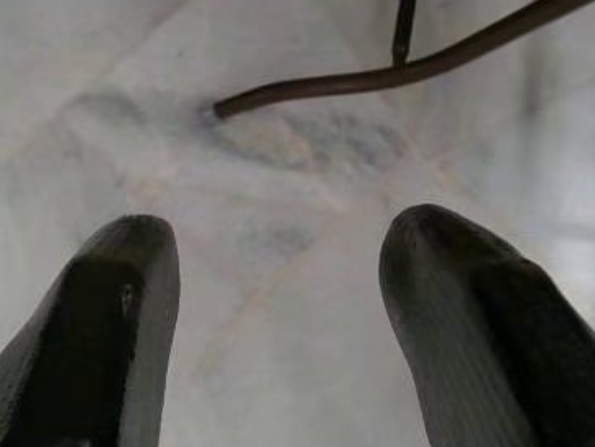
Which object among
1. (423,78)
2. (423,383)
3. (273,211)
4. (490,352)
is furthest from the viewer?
(273,211)

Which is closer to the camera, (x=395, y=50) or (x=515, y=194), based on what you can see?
(x=395, y=50)

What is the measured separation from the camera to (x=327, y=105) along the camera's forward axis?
797mm

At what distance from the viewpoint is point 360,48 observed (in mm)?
823

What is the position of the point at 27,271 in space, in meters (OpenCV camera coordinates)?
(-0.299, 0.054, 0.720)

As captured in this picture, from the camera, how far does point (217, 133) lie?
779mm

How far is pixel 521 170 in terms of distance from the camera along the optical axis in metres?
0.787

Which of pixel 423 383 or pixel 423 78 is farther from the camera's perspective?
pixel 423 78

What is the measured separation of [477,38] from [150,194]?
1.263 ft

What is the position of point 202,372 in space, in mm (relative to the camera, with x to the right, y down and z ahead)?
(-100, 155, 702)

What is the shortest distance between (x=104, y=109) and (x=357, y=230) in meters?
0.332

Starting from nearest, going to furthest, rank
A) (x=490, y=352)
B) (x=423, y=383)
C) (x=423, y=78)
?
(x=490, y=352) < (x=423, y=383) < (x=423, y=78)

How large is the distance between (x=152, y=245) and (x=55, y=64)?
79.1 cm

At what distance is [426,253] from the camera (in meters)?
0.091

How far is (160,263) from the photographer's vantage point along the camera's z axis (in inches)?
3.36

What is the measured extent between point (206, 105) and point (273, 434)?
1.239 feet

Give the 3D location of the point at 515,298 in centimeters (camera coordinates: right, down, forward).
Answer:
(2.3, 0.8, 7.3)

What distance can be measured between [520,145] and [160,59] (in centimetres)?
43.9

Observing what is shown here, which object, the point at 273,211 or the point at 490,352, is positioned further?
the point at 273,211

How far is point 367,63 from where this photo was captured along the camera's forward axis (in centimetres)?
81.7

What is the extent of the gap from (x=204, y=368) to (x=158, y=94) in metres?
0.328

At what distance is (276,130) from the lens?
78.4 centimetres

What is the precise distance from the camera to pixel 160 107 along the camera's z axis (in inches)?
30.97
